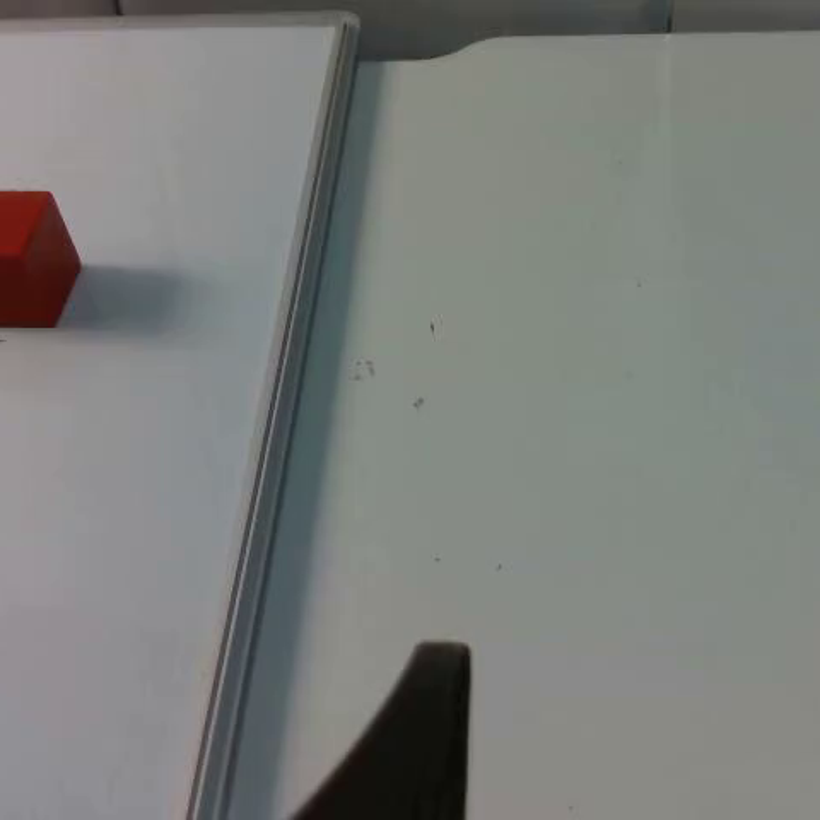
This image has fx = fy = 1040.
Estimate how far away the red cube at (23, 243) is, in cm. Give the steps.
Physical span ≈ 6.7 cm
Edge pixels: (23, 192), (23, 327)
Apparent span = 327 - 192 = 135 px
Distance = focal length * physical span / apparent span = 1040 * 6.7 / 135 = 51.6 cm
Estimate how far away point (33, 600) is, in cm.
43.9
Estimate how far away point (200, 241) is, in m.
0.585
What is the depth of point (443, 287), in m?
0.569
